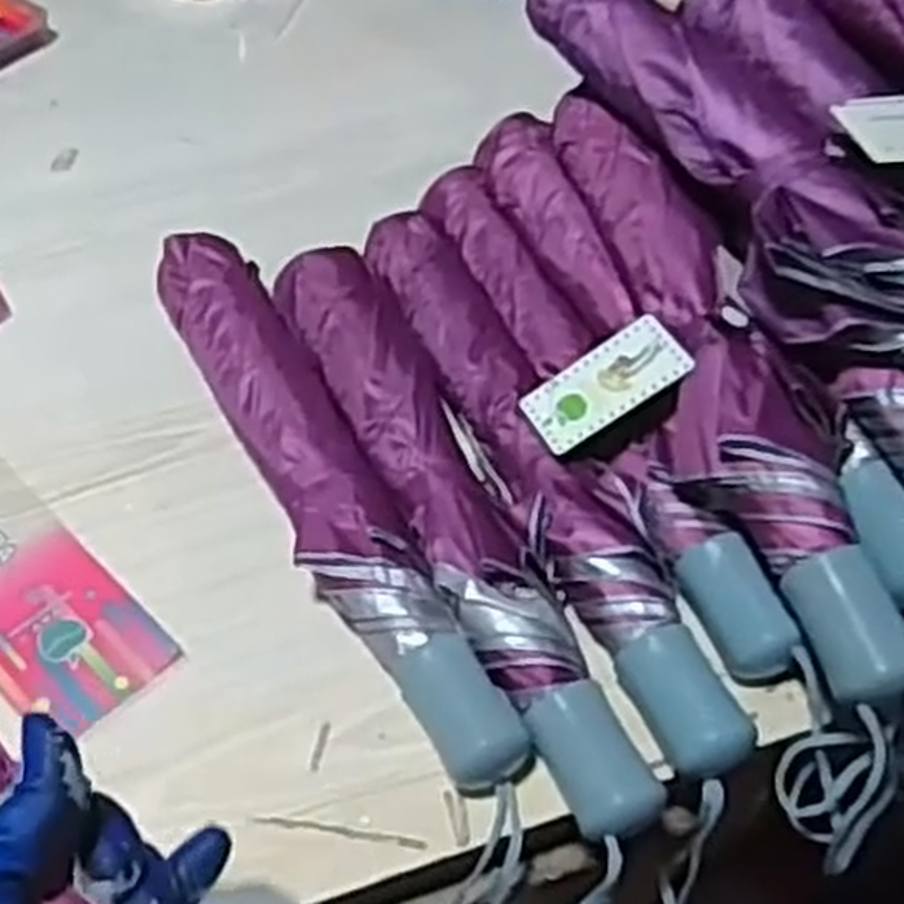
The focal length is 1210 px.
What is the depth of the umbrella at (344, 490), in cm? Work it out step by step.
Edge pixels: (172, 236), (496, 789)
Real size ≈ 31.9 cm
Size in pixels = √((496 − 172)² + (789 − 236)²) = 641 px
Depth = focal length × real size ÷ size in pixels = 1210 × 31.9 ÷ 641 = 60.2 cm
